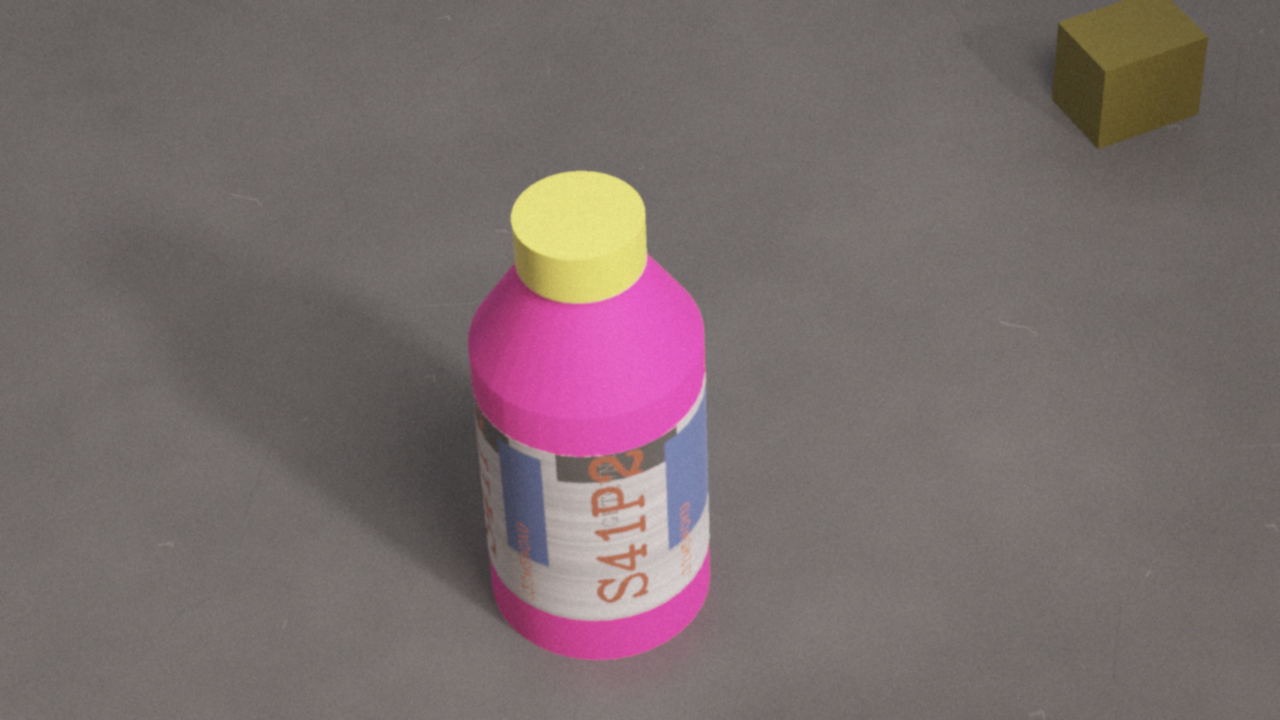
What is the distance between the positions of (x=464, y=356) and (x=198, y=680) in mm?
128

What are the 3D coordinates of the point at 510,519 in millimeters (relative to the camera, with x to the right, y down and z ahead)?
(-31, 38, 695)

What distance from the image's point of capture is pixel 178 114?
87.6 centimetres

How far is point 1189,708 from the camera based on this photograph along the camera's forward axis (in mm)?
702

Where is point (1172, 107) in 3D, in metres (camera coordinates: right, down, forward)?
(0.156, -0.074, 0.853)

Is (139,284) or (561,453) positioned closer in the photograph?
(561,453)

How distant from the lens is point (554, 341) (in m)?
0.66

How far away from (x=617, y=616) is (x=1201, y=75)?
264 mm

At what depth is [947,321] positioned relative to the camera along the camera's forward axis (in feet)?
2.63

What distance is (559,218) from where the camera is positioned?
65.2 centimetres

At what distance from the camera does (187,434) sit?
0.78 m

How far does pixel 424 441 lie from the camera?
775mm

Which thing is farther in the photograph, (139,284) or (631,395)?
(139,284)

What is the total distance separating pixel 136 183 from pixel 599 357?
247 mm

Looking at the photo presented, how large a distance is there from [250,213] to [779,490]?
0.617ft

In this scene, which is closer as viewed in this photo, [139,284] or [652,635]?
[652,635]

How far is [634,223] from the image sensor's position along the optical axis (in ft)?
2.13
